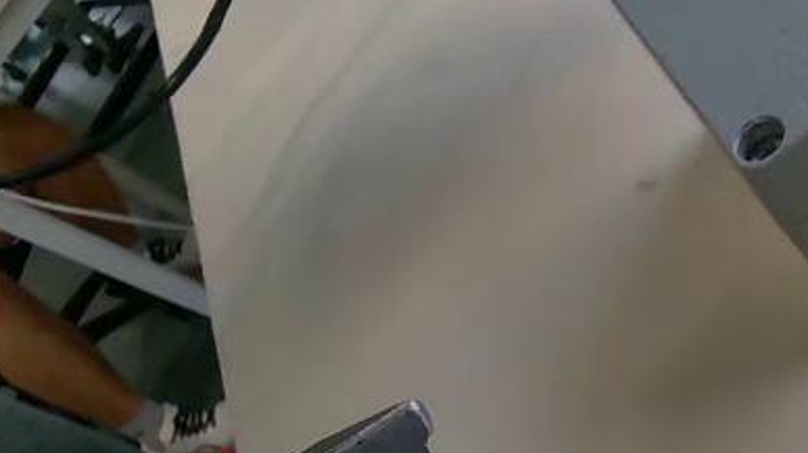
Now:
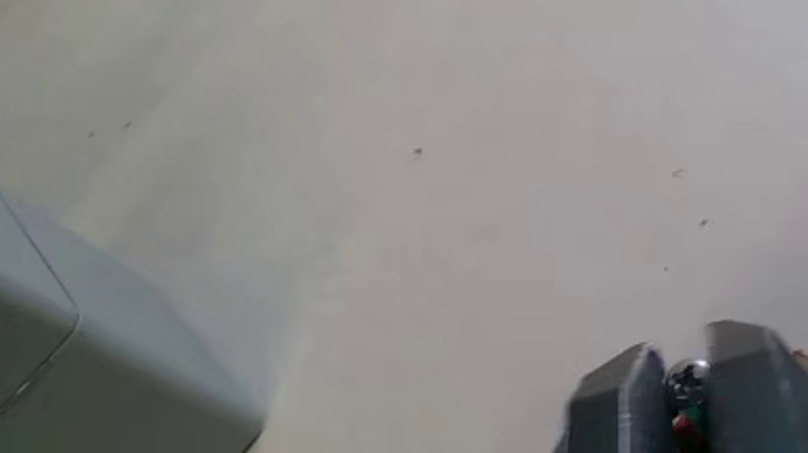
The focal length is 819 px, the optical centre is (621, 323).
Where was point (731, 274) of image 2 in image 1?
out of view
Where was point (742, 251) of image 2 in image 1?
out of view
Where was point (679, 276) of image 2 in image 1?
out of view
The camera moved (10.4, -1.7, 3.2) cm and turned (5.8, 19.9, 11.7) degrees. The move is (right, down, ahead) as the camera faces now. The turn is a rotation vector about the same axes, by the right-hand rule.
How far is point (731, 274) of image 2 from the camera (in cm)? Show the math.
Same point in image 1: out of view, so can't triangulate
Depth ≈ 12.4 cm
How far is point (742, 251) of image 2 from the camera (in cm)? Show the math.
Same point in image 1: out of view, so can't triangulate
Depth ≈ 12.5 cm
